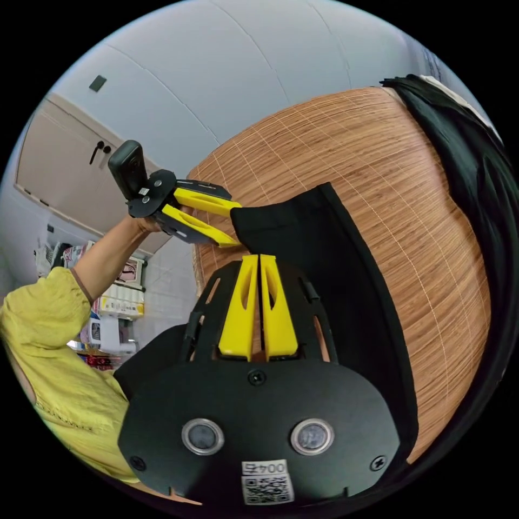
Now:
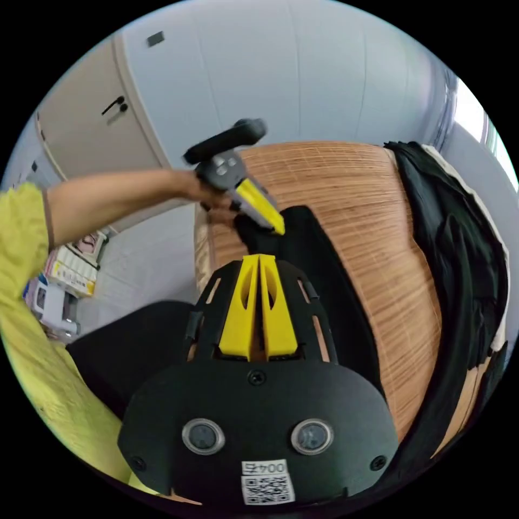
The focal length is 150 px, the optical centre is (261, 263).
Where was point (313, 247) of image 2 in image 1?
[304, 248]
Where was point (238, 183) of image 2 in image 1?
moved
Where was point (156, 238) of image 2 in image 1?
[186, 249]
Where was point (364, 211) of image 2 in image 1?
[375, 172]
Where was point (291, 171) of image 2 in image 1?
[273, 150]
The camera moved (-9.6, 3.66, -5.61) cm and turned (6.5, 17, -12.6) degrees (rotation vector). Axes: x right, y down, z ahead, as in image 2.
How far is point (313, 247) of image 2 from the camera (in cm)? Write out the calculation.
Same point in image 1: (304, 248)
Lens distortion: small
With the camera's turn undone = (304, 248) rotated by (-6.5, -17, 12.6) degrees = (259, 270)
Disparity in x = 259 - 313 = -54 px
Pixels from centre = 259 - 261 = -2 px
Depth = (focal length * move right - pixels from centre * move ahead) / disparity = (150 * (-9.6) - (-2) * (-5.61)) / (-54) = (-1440 - 11.22) / (-54) = -1451.22 / (-54) = 26.9 cm
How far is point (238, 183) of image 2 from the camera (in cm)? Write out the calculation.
Same point in image 1: it moved, so can't triangulate
Estimated depth: about 21.7 cm
